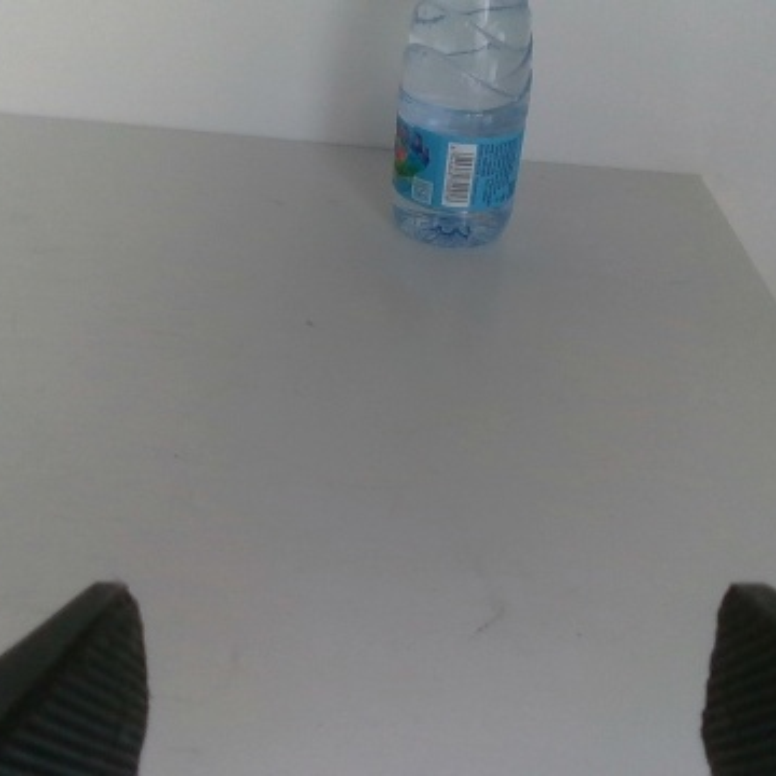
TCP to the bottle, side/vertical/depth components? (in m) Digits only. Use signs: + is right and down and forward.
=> (0.032, -0.045, 0.395)
